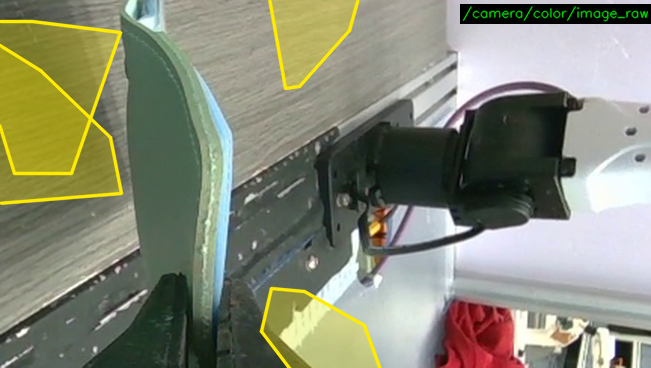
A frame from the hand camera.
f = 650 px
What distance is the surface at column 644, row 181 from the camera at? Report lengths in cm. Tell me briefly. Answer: It's 43.1 cm away.
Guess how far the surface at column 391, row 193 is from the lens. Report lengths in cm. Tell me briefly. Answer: 51.9 cm.
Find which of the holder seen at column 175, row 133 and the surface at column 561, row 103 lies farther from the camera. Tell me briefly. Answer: The surface at column 561, row 103 is more distant.
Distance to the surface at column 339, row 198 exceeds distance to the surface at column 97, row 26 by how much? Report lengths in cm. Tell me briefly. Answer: I'd say 22.4 cm.
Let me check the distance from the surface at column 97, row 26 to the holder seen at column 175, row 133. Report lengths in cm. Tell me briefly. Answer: Around 13.9 cm, point to point.
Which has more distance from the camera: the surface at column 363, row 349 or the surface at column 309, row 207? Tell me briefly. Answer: That's the surface at column 363, row 349.
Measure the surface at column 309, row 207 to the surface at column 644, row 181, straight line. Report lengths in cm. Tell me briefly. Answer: It's about 20.2 cm.
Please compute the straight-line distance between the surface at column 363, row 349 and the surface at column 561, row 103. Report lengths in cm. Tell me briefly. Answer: roughly 25.5 cm
